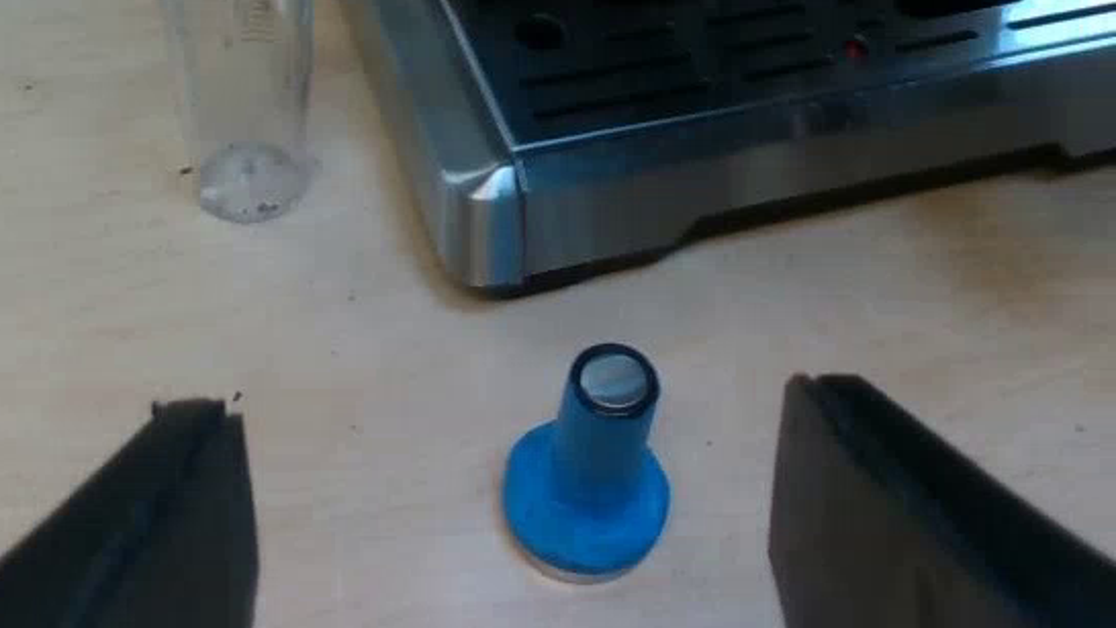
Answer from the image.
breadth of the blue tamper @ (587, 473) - 1.8 inches
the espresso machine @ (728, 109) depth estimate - 16.8 inches
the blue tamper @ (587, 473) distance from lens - 13.6 inches
